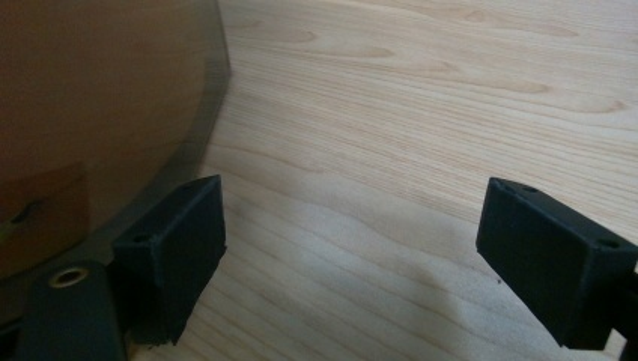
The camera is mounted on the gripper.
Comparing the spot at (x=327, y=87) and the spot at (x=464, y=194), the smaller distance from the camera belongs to the spot at (x=464, y=194).
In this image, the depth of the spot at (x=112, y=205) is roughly fourteen centimetres.
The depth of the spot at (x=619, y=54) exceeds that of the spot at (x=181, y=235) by eleven centimetres.
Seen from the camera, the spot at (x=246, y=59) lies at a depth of nineteen centimetres.
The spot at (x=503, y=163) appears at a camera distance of fourteen centimetres.
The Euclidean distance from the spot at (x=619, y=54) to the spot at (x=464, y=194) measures fourteen centimetres.
